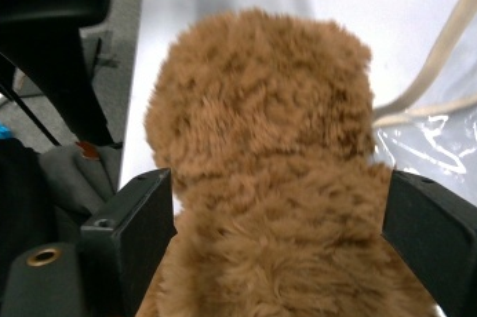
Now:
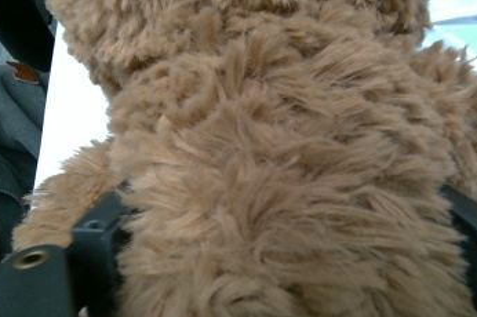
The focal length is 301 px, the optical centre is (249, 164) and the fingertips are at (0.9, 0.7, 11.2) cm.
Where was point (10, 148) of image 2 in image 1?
[77, 212]
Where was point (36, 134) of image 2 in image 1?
[99, 202]
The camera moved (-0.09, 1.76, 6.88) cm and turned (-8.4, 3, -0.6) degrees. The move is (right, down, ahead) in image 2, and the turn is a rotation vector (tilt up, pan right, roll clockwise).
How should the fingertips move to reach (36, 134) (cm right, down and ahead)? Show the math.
Same point in image 1: (99, 202)
Lens distortion: small
Without the rotation = (99, 202) rotated by (8.4, -3, 0.6) degrees = (80, 156)
Parallax in x = 80 - 36 = 44 px
Pixels from centre = 80 - 249 = -169 px
Depth = (focal length × move right - pixels from centre × move ahead) / parallax = (301 × (-0.09) - (-169) × 6.88) / 44 = (-27.09 - (-1162.72)) / 44 = 1135.63 / 44 = 25.8 cm
Right of the camera ≈ -18.5 cm
Down from the camera ≈ -2.6 cm
From the fingertips = (right, down, depth) - fingertips = (-18.5, -2.6, 25.8) - (0.9, 0.7, 11.2) = (-19.4, -3.3, 14.6) cm
Between the fingers? no
